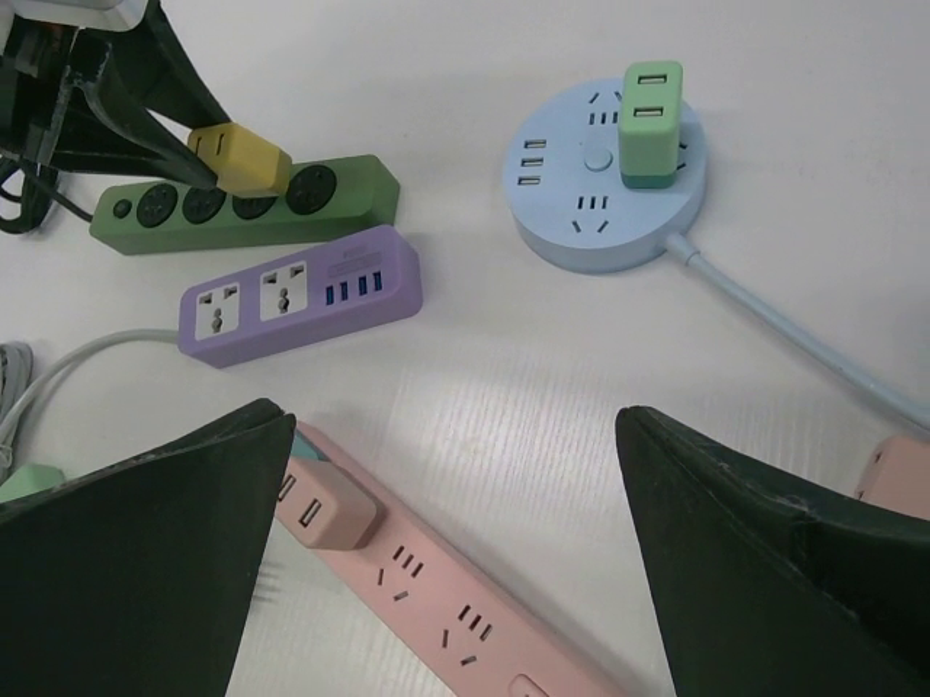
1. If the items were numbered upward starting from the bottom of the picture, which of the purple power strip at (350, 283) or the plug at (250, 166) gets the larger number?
the plug
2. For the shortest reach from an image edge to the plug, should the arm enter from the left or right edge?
left
